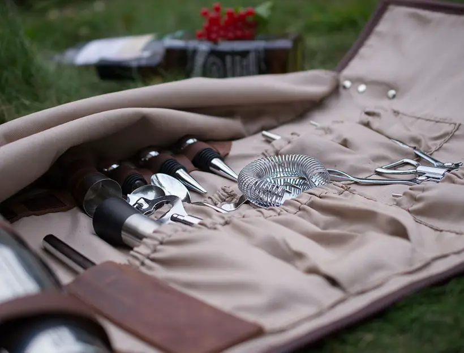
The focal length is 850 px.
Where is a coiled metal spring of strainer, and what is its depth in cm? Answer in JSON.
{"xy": [280, 178], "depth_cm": 75.3}
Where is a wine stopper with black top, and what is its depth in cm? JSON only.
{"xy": [167, 167], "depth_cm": 77.9}
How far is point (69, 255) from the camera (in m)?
0.65
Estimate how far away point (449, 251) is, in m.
0.64
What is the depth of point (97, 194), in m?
0.73
